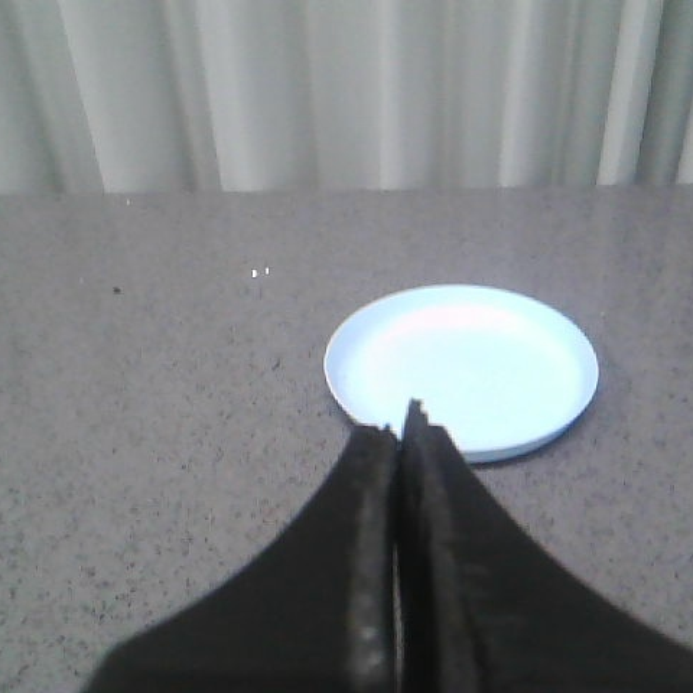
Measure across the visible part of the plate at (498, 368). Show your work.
Real size ≈ 18.2 cm
Edges: (341, 324), (584, 408)
Apparent size = sqrt((584 - 341)^2 + (408 - 324)^2) = 257 px
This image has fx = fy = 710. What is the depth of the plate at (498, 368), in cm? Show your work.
Depth = focal length * real size / apparent size = 710 * 18.2 / 257 = 50.3 cm
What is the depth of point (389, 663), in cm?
6.1
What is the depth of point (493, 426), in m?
0.454
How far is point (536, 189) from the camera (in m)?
0.761
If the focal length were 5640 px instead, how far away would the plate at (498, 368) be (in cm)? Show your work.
Depth = focal length * real size / apparent size = 5640 * 18.2 / 257 = 399.4 cm
